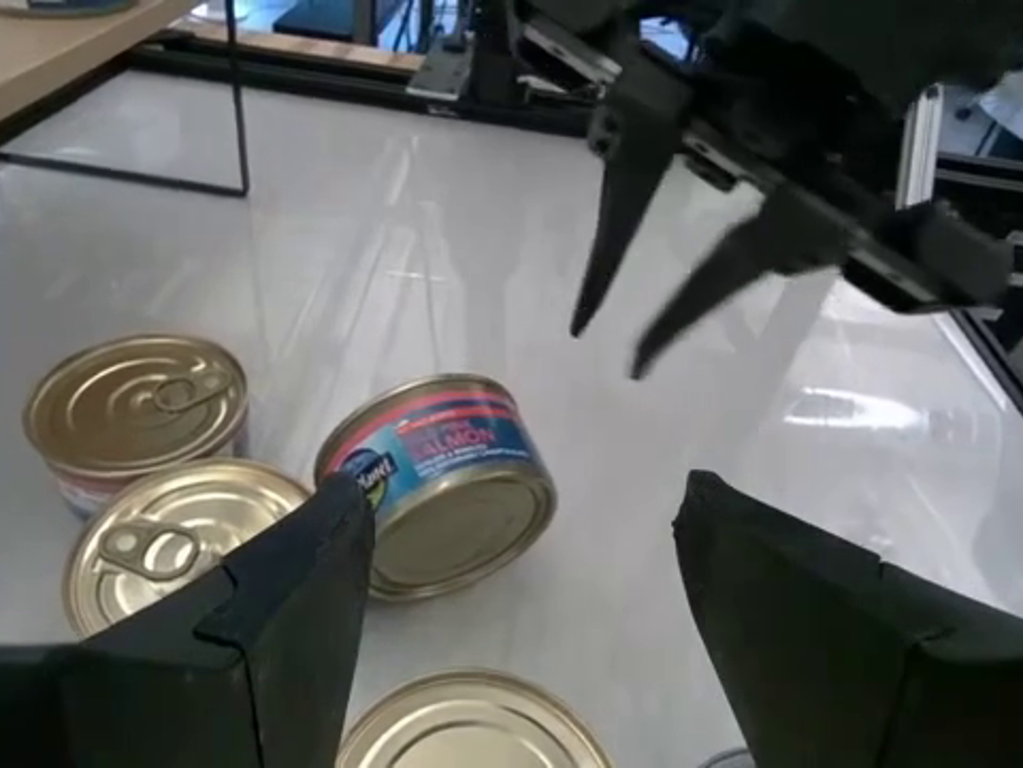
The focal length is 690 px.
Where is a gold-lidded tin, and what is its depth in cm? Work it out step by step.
Location: (199, 508)
Edges: (65, 599), (261, 463)
Size in the image = √((261 − 65)² + (599 − 463)²) = 239 px
Physical size ≈ 7.7 cm
Depth = focal length × physical size / size in the image = 690 × 7.7 / 239 = 22.2 cm
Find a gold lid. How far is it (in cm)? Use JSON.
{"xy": [137, 406], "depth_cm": 28.4}
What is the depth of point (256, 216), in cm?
49.2
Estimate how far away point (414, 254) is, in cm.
47.5
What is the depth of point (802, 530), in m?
0.083
